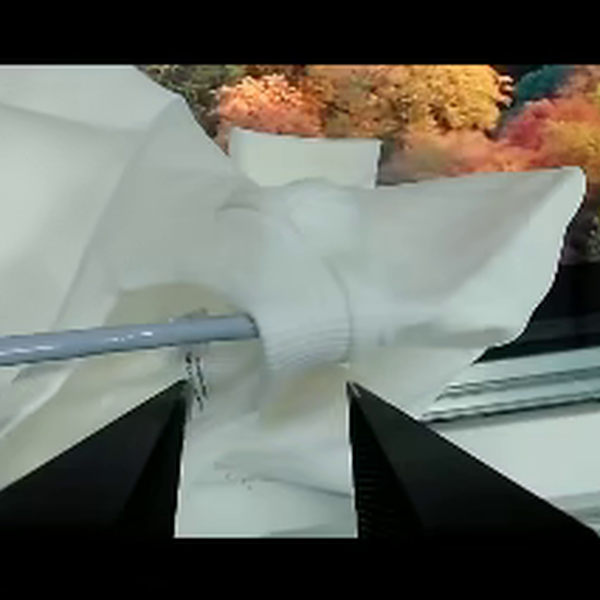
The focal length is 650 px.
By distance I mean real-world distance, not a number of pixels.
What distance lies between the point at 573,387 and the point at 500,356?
0.193ft

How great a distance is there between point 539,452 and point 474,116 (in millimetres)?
240

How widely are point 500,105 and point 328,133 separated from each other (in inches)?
4.40

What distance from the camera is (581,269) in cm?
45.5

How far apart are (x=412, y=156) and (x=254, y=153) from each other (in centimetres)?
10.4

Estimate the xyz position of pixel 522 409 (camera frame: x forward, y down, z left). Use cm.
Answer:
(46.8, 7.9, -15.9)

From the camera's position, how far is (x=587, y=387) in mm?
470

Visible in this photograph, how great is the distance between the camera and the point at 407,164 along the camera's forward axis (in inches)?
17.04

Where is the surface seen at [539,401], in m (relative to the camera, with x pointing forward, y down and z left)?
(0.469, 0.073, -0.171)

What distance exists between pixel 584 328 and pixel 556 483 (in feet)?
0.378

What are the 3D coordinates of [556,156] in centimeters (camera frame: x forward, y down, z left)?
(43.5, -9.3, -16.5)

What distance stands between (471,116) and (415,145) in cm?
4.0

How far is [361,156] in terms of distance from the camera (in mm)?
416

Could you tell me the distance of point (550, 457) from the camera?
47.4 cm

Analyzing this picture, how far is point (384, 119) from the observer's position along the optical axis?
0.427m

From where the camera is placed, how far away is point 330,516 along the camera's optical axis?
46.6cm

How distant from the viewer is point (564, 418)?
47.1 centimetres

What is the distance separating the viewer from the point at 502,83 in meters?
0.428
